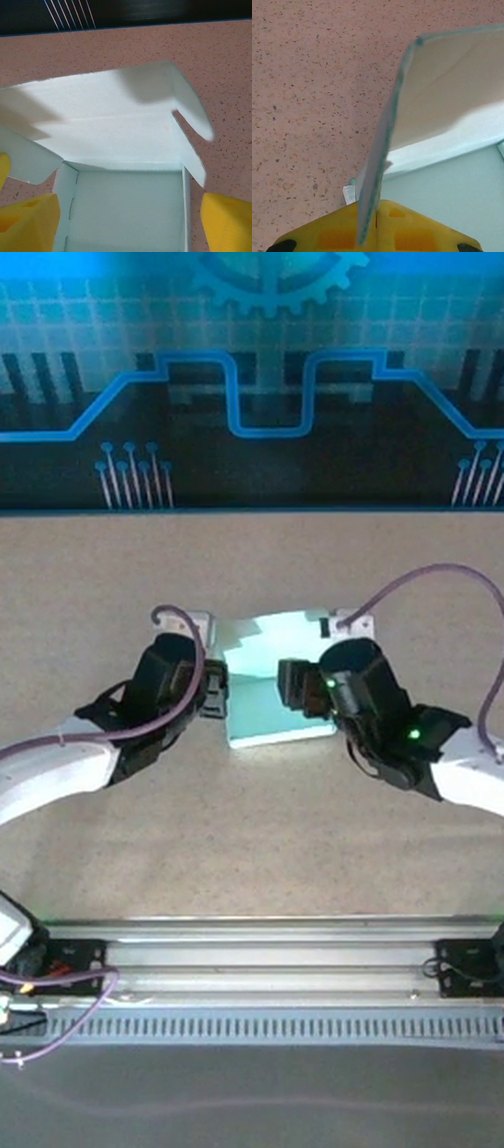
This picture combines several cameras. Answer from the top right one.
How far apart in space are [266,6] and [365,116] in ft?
0.60

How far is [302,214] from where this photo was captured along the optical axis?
199mm

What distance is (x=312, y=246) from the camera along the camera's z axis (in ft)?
0.20

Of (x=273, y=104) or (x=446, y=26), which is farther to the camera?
(x=446, y=26)

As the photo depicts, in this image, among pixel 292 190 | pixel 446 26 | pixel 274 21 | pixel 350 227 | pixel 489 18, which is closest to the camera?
pixel 350 227

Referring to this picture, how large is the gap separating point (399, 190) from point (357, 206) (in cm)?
13.5

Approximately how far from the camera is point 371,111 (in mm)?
256

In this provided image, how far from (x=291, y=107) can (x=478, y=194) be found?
0.19 m

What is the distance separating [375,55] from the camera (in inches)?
11.54

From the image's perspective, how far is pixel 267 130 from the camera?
22.5cm

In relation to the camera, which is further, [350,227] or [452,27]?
[452,27]

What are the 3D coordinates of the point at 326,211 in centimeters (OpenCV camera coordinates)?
(-4.1, 6.8, 20.3)

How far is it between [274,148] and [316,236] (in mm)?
169

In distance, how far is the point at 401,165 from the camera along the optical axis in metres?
0.19

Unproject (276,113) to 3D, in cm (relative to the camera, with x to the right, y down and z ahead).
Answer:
(-9.3, -1.1, 23.4)

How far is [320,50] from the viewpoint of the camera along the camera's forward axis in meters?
0.28

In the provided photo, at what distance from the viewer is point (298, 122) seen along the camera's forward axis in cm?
23.4

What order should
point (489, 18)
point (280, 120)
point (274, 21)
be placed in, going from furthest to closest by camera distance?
point (489, 18), point (274, 21), point (280, 120)

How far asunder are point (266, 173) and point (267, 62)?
11.8 cm

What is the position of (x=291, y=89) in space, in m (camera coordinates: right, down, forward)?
(-0.085, -0.035, 0.249)

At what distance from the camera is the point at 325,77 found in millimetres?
264

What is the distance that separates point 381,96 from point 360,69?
4.0 cm

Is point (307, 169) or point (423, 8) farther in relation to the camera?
point (423, 8)
